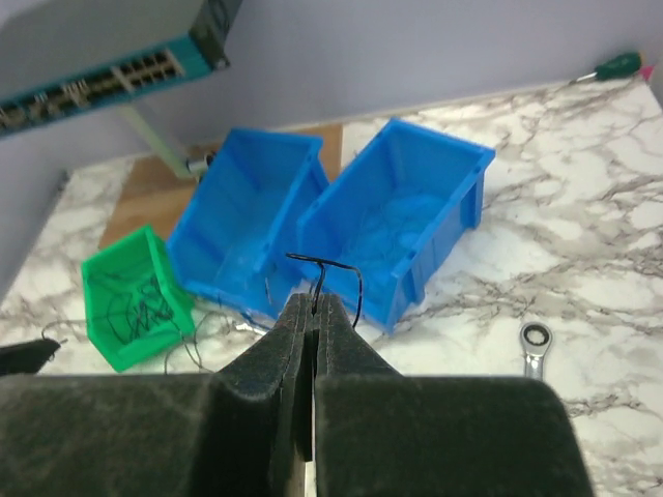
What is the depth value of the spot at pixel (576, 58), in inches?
25.4in
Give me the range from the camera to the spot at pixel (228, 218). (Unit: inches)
24.3in
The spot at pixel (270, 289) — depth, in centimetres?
50.9cm
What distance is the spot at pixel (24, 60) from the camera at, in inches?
19.1in
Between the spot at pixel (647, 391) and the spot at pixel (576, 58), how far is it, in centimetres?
51.6cm
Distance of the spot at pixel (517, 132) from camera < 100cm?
yes
